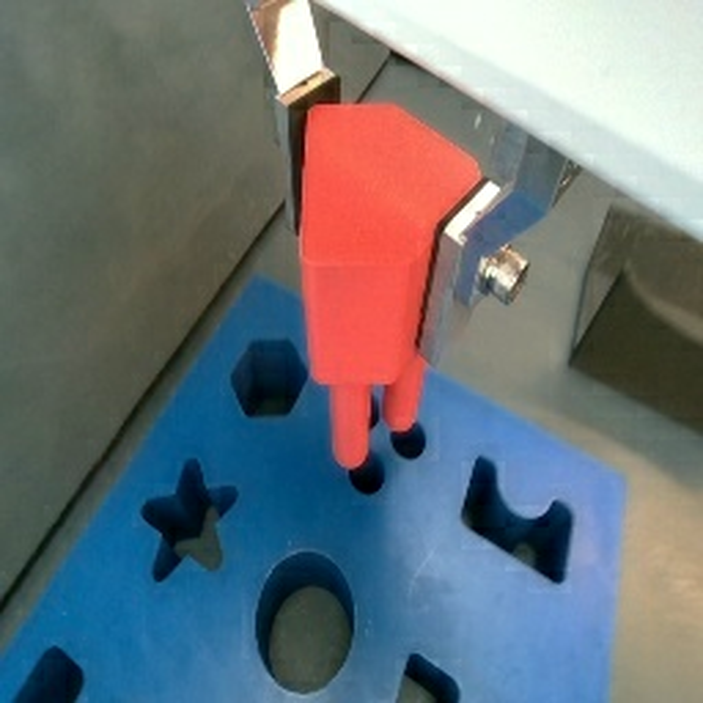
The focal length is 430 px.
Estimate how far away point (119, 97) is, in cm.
27.6
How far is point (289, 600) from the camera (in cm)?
23.8
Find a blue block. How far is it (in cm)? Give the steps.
Pixel: (481, 564)
Endpoints: (113, 491), (621, 491)
Size in pixels = 621 - 113 = 508 px
Actual size ≈ 25.7 cm
Distance from the camera = focal length · actual size / size in pixels = 430 · 25.7 / 508 = 21.8 cm
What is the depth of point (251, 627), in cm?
18.7
